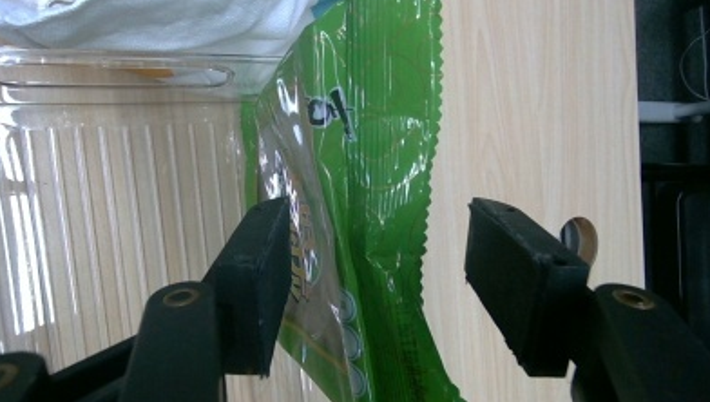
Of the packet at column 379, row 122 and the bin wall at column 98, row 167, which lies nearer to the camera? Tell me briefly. The packet is closest.
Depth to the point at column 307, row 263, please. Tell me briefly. The point at column 307, row 263 sits about 4.0 inches away.
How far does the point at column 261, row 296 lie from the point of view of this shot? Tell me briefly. 2.9 inches or so.
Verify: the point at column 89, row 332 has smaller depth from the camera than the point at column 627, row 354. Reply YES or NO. NO
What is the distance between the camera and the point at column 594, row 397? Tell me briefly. I'd say 2.6 inches.
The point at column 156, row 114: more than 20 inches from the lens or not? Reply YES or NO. NO
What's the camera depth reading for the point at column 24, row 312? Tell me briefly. Roughly 7.0 inches from the viewpoint.
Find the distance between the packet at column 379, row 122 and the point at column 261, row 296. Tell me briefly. The distance is about 1.8 inches.
